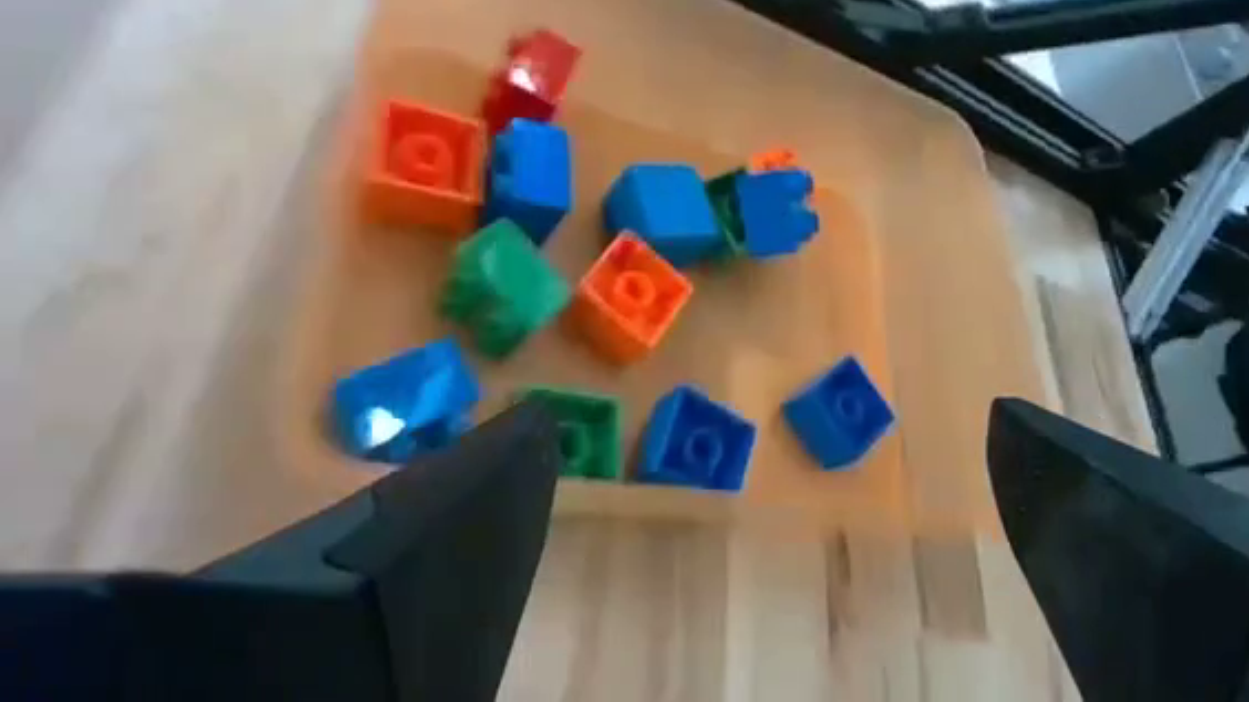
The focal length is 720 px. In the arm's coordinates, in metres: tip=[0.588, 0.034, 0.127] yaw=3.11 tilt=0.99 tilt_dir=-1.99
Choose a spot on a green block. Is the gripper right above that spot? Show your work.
Green block: pixel (503, 291)
Where the gripper would land: (516, 579)
Offset right in the image ≈ -0.025 m
Offset up in the image ≈ 0.072 m
Image right, in the arm's axes = (cos(yaw), sin(yaw)) = (cos(3.11), sin(3.11)) = (-1.000, 0.032)
Image up, in the arm's axes = (-sin(yaw), cos(yaw)) = (-0.032, -1.000)
Move = offset right * image right + offset up * image up = -0.025 * (-1.000, 0.032) + 0.072 * (-0.032, -1.000) = (0.023, -0.073) m
Goal = tip + move = (0.588, 0.034) + (0.023, -0.073) = (0.611, -0.039) m
Length of the move = sqrt(0.023^2 + (-0.073)^2) = 0.077 m
Lined up (within 0.02 m)? 0.077 >= 0.02, so no
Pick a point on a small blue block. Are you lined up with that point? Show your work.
Small blue block: pixel (838, 415)
Where the gripper would land: (516, 579)
Offset right in the image ≈ 0.109 m
Offset up in the image ≈ 0.066 m
Image right, in the arm's axes = (cos(yaw), sin(yaw)) = (cos(3.11), sin(3.11)) = (-1.000, 0.032)
Image up, in the arm's axes = (-sin(yaw), cos(yaw)) = (-0.032, -1.000)
Move = offset right * image right + offset up * image up = 0.109 * (-1.000, 0.032) + 0.066 * (-0.032, -1.000) = (-0.111, -0.063) m
Goal = tip + move = (0.588, 0.034) + (-0.111, -0.063) = (0.477, -0.029) m
Length of the move = sqrt((-0.111)^2 + (-0.063)^2) = 0.128 m
Lined up (within 0.02 m)? 0.128 >= 0.02, so no
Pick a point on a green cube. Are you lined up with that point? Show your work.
Green cube: pixel (720, 184)
Where the gripper would land: (516, 579)
Offset right in the image ≈ 0.053 m
Offset up in the image ≈ 0.153 m
Image right, in the arm's axes = (cos(yaw), sin(yaw)) = (cos(3.11), sin(3.11)) = (-1.000, 0.032)
Image up, in the arm's axes = (-sin(yaw), cos(yaw)) = (-0.032, -1.000)
Move = offset right * image right + offset up * image up = 0.053 * (-1.000, 0.032) + 0.153 * (-0.032, -1.000) = (-0.058, -0.151) m
Goal = tip + move = (0.588, 0.034) + (-0.058, -0.151) = (0.530, -0.117) m
Length of the move = sqrt((-0.058)^2 + (-0.151)^2) = 0.162 m
Lined up (within 0.02 m)? 0.162 >= 0.02, so no
